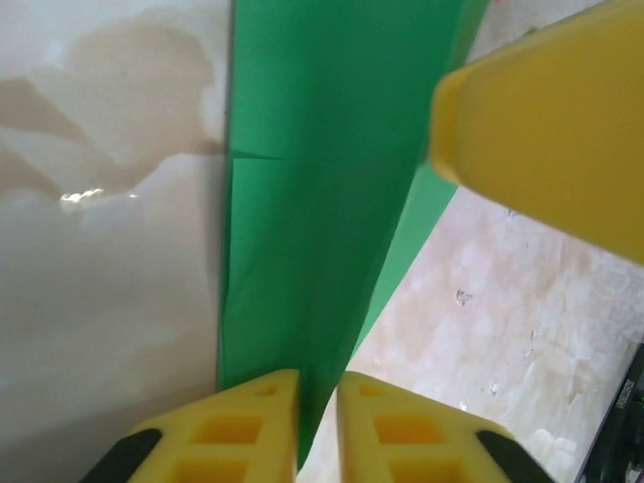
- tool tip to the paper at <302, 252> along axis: 0.013 m.
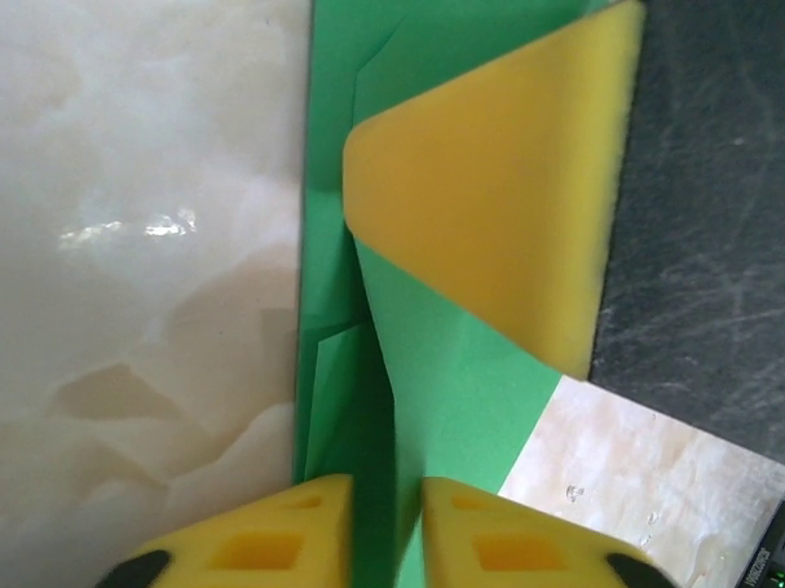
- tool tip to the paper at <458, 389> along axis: 0.025 m.
